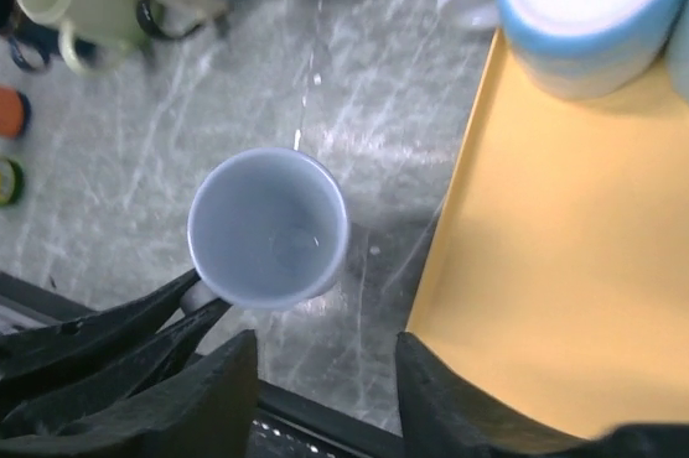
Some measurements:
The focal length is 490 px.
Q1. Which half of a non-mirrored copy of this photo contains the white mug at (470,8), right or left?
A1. right

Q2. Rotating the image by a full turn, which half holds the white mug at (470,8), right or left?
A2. right

